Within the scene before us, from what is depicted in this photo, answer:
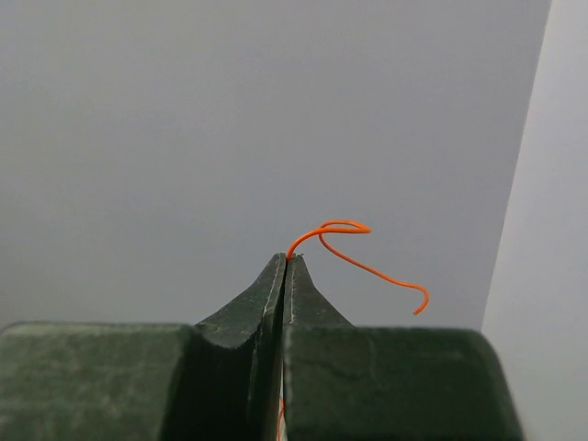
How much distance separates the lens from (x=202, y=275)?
707 millimetres

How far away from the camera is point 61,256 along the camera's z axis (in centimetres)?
69.5

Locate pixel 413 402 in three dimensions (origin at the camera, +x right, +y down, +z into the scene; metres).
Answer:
(0.009, 0.015, 0.030)

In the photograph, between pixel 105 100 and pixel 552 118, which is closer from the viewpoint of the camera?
pixel 552 118

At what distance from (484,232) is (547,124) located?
0.216 m

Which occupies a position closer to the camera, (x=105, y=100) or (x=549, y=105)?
(x=549, y=105)

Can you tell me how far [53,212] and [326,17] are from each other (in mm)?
582

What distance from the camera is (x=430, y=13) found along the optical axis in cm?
52.0

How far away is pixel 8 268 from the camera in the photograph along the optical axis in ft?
2.319

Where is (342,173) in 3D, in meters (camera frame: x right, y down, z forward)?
(0.071, -0.078, 0.621)

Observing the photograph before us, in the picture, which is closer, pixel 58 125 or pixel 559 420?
pixel 559 420

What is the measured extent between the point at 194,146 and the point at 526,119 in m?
0.545

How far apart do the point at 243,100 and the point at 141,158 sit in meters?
0.202

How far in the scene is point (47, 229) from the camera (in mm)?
670

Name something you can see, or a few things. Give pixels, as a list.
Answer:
- red-orange cable [368, 269]

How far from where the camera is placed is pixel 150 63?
55.1 cm

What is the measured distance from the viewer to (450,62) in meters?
0.547

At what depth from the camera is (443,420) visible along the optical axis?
29 millimetres
